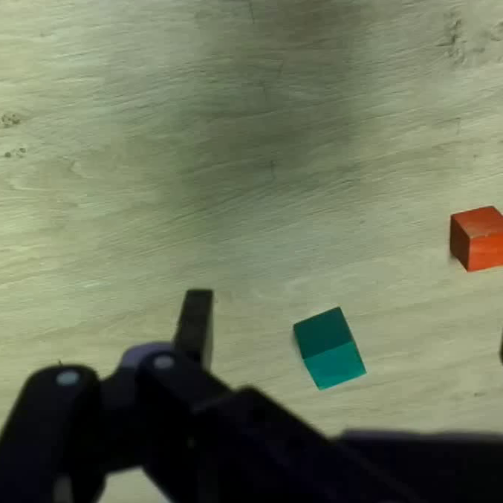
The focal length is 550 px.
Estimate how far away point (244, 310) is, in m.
0.523
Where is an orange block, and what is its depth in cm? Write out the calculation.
Location: (481, 229)
Edge pixels: (475, 208), (488, 267)
Size in pixels = √((488 − 475)² + (267 − 208)²) = 60 px
Actual size ≈ 5.3 cm
Distance from the camera = focal length × actual size / size in pixels = 550 × 5.3 / 60 = 48.6 cm
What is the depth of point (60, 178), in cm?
41.5
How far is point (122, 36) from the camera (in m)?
0.358
